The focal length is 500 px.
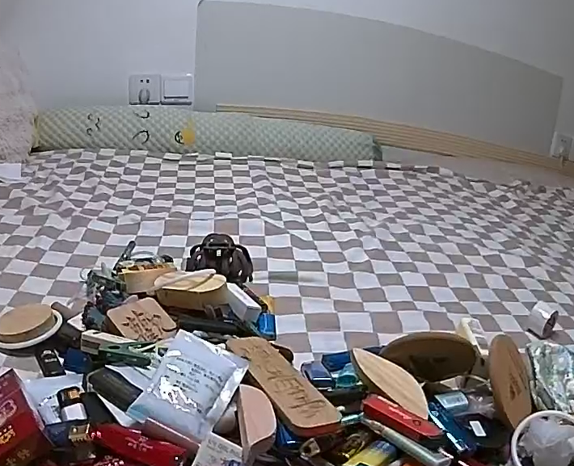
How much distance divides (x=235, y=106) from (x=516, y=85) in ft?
2.892

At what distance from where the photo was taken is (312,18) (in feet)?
4.215

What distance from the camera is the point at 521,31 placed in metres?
1.365

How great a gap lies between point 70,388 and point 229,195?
2.031ft

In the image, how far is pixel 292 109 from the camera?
1.371 metres

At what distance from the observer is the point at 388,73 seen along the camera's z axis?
1.369 m

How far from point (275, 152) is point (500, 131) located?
2.491 ft

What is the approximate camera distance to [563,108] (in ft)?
4.866

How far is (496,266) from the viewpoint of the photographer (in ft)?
2.648

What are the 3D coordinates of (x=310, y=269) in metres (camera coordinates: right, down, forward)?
(0.032, 0.050, 0.693)

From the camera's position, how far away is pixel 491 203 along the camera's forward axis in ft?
3.753

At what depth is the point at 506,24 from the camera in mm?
1354

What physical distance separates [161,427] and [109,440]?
0.133ft

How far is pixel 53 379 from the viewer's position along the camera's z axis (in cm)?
40.2

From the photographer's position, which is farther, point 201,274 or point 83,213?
point 83,213

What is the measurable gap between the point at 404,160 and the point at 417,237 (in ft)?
1.819

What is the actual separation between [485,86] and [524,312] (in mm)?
985

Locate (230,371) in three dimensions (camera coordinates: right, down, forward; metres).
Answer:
(-0.046, 0.115, 0.401)

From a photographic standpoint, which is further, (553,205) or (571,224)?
(553,205)

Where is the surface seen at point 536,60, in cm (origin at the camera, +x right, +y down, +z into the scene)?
(81.1, -59.8, 140.7)

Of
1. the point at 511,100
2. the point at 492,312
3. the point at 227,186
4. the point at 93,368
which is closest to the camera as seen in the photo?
the point at 93,368

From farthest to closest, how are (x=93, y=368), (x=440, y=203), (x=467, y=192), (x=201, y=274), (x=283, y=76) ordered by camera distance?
(x=283, y=76), (x=467, y=192), (x=440, y=203), (x=201, y=274), (x=93, y=368)
